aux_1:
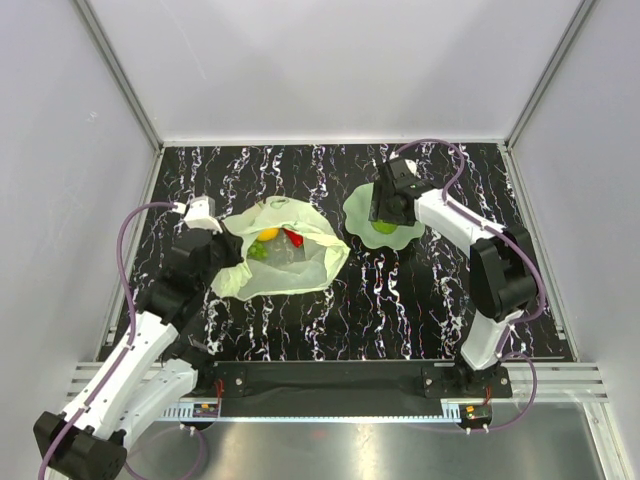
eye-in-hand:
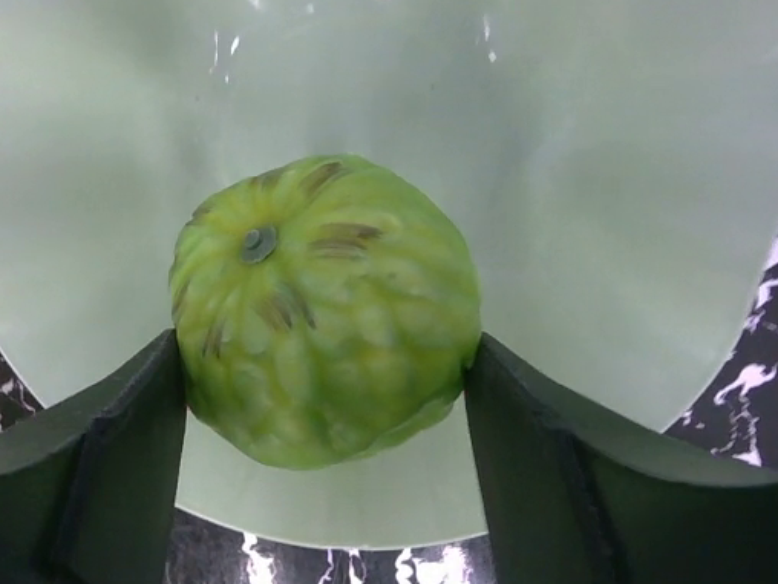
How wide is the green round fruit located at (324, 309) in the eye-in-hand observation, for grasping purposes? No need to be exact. About 66 millimetres.
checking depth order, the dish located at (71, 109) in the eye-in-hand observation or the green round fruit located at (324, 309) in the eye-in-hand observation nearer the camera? The green round fruit.
